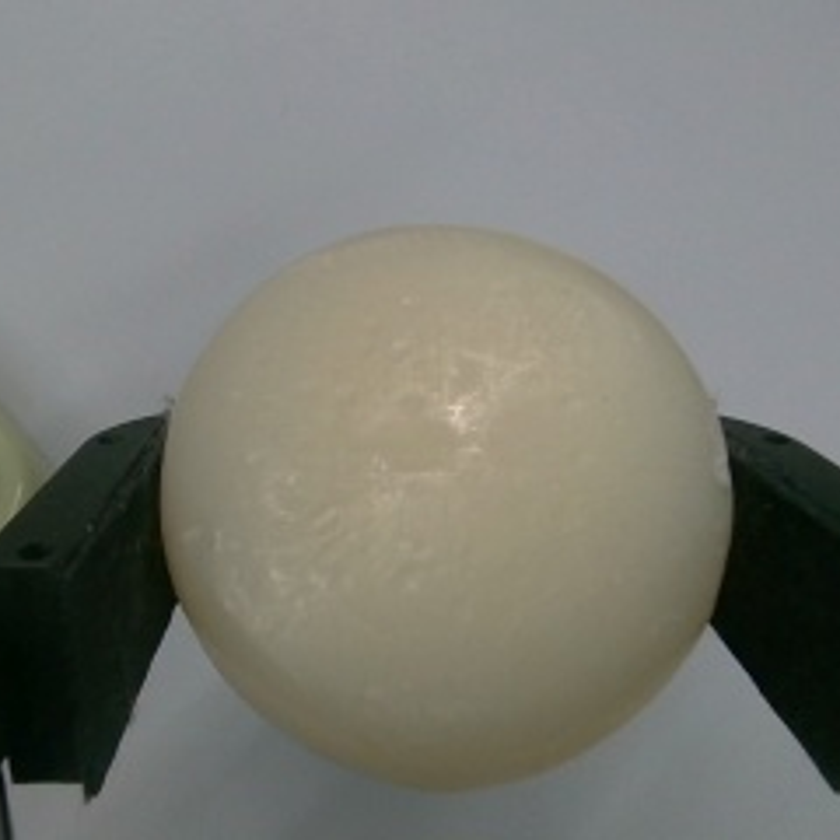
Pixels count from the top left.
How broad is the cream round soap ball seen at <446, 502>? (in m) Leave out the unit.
0.058

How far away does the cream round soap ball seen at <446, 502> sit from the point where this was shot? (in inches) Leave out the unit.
2.8

